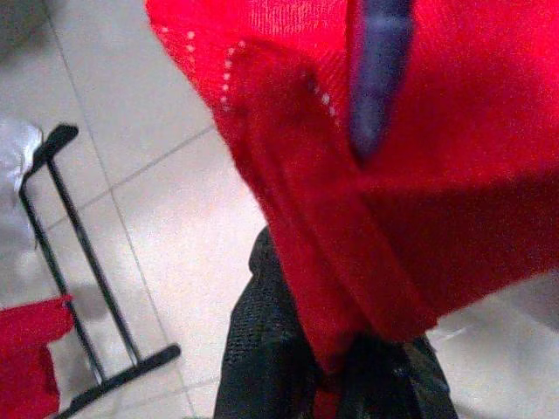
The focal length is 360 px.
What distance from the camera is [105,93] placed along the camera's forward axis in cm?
84.7

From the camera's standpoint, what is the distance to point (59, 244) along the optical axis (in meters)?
0.90

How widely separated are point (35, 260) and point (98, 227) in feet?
0.72

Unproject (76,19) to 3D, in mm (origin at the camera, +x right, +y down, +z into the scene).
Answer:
(-512, -474, 861)

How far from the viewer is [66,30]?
2.853 ft

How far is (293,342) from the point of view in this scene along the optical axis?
0.196 ft

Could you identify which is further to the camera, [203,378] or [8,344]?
[203,378]

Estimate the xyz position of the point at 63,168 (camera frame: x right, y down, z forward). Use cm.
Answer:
(-56.3, -10.9, 89.2)

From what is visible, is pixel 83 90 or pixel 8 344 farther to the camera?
pixel 83 90

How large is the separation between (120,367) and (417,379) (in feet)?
3.25

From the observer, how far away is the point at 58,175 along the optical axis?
2.929 feet

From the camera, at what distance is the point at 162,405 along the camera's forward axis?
846 mm

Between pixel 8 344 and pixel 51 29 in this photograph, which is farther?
pixel 51 29

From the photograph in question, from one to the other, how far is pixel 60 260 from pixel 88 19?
0.60 meters

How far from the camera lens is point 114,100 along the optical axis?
84.0 centimetres

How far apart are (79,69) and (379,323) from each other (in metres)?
1.03

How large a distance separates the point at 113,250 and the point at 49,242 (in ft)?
0.64

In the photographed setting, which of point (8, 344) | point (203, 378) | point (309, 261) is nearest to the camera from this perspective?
point (309, 261)

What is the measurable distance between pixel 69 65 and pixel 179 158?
15.45 inches

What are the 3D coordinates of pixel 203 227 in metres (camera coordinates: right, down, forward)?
(-0.182, 0.036, 0.795)

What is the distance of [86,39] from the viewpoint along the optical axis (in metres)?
0.85

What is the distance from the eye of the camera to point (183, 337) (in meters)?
0.82

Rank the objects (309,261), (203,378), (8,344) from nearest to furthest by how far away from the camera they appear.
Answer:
(309,261) → (8,344) → (203,378)
